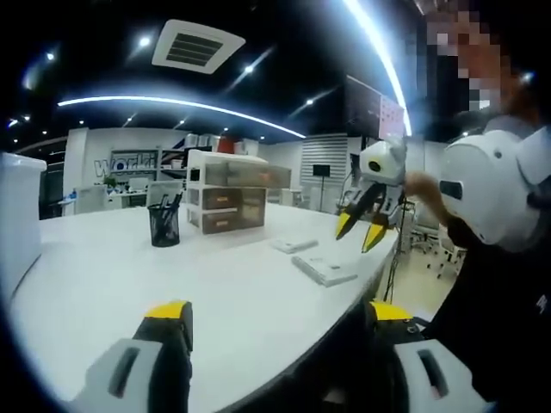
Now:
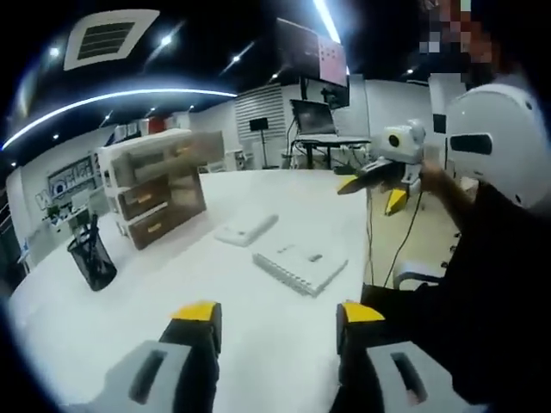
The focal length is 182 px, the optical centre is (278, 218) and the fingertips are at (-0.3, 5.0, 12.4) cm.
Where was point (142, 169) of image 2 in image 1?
[231, 178]
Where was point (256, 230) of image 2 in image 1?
[300, 245]
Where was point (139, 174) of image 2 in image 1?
[229, 180]
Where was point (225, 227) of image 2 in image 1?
[276, 240]
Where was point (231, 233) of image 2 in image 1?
[280, 243]
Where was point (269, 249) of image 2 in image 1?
[306, 257]
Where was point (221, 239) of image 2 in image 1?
[272, 245]
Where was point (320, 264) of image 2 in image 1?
[337, 271]
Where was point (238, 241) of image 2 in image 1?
[284, 248]
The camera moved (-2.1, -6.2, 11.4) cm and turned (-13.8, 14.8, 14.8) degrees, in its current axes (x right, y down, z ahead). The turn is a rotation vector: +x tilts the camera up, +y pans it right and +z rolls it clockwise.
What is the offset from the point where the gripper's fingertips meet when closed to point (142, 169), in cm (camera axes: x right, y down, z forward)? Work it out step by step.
In image 1: (231, 178)
Lens distortion: too large to triangulate
Depth ~ 20.9 cm
Right of the camera ~ -20.5 cm
Down from the camera ~ -7.3 cm
Offset = (right, down, depth) - fingertips = (-20.5, -7.3, 20.9) - (-0.3, 5.0, 12.4) = (-20.2, -12.3, 8.5) cm
Between the fingers? no
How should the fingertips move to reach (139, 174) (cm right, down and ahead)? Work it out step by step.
In image 1: (229, 180)
Lens distortion: too large to triangulate
Depth ~ 20.5 cm
Right of the camera ~ -20.8 cm
Down from the camera ~ -6.5 cm
Offset = (right, down, depth) - fingertips = (-20.8, -6.5, 20.5) - (-0.3, 5.0, 12.4) = (-20.5, -11.5, 8.1) cm
Between the fingers? no
